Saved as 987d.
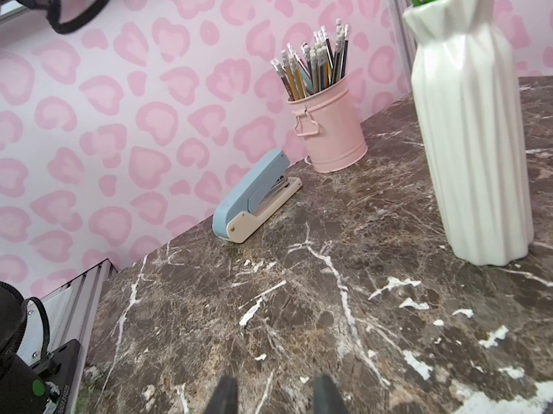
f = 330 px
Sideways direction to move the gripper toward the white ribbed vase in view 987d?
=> Right.
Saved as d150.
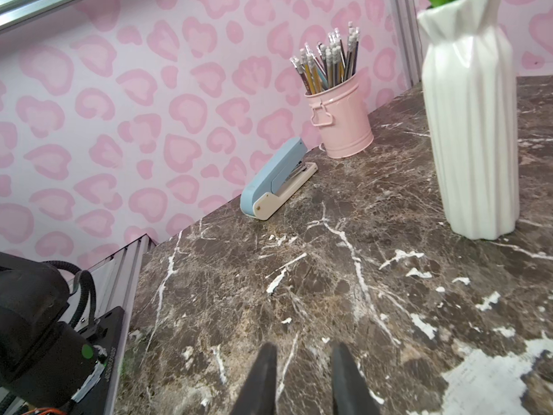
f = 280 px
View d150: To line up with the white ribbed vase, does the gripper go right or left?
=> Right.
